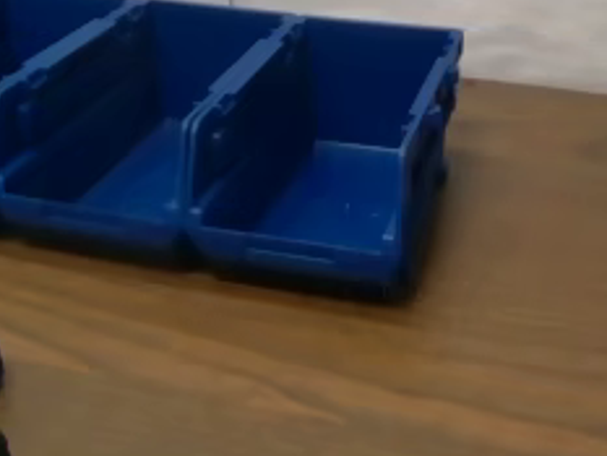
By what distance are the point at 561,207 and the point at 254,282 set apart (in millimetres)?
174

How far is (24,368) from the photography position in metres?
0.368

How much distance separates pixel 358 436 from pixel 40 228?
18.4cm

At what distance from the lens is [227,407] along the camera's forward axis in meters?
0.343

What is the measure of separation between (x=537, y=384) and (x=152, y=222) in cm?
17.9

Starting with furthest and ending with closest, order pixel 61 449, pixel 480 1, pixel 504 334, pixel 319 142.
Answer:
1. pixel 480 1
2. pixel 319 142
3. pixel 504 334
4. pixel 61 449

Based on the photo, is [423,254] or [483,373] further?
[423,254]

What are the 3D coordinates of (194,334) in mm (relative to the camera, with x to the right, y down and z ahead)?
(-45, 45, 380)

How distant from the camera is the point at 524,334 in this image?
37.0 cm

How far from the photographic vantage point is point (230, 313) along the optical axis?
15.39 inches

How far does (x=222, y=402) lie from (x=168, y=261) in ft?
0.289

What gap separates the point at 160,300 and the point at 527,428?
0.174 m

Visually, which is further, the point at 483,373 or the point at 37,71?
the point at 37,71

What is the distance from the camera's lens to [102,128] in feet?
1.558

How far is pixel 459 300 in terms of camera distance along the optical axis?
393mm

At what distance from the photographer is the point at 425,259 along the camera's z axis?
0.422 meters

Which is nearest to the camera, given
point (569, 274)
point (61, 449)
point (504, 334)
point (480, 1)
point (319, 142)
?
point (61, 449)

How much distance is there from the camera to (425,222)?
0.405 m

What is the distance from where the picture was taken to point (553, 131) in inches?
20.84

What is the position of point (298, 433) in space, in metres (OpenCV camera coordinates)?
(-0.001, 0.077, 0.330)

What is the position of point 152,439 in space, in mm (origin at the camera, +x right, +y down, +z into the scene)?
(-54, 78, 332)

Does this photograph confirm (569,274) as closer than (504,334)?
No

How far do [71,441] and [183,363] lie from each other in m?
0.054
